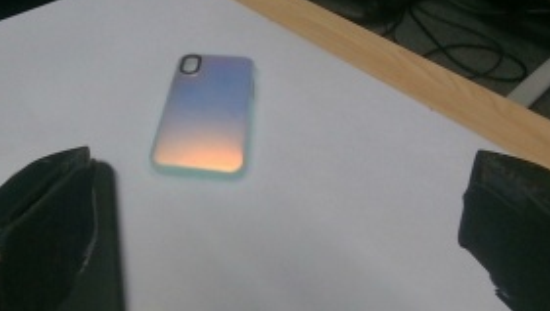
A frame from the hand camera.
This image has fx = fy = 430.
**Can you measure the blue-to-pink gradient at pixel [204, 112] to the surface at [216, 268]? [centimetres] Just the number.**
14.3

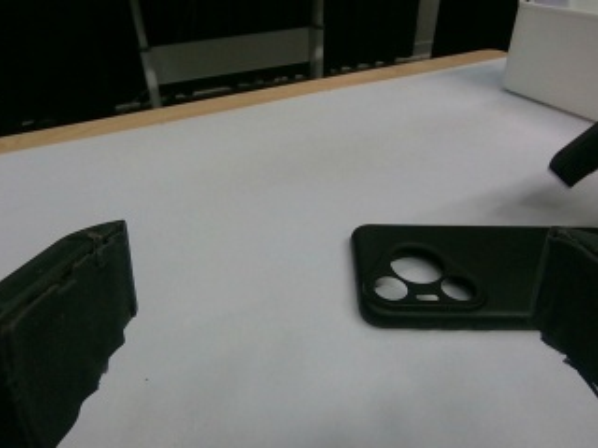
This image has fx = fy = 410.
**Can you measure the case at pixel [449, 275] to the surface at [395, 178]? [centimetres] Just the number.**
12.2

